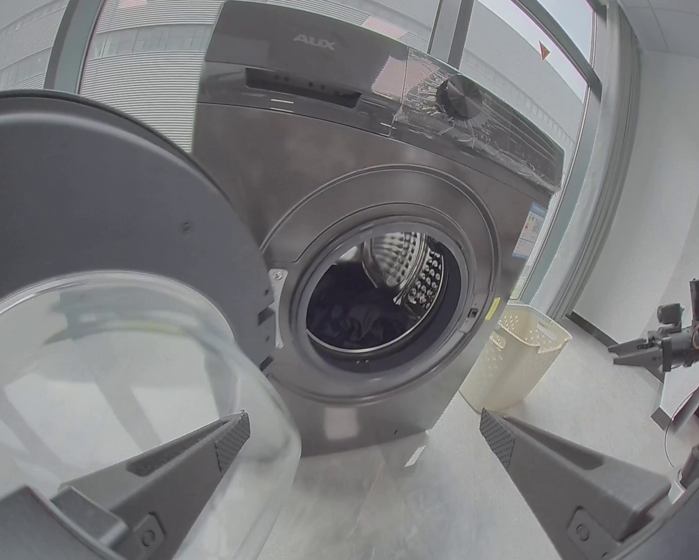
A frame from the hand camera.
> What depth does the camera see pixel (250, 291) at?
228 millimetres
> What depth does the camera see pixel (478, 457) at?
603 millimetres
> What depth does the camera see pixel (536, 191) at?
360 millimetres
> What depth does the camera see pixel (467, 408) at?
792 millimetres
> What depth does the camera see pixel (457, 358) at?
515 millimetres
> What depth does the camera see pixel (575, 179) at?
1327 millimetres
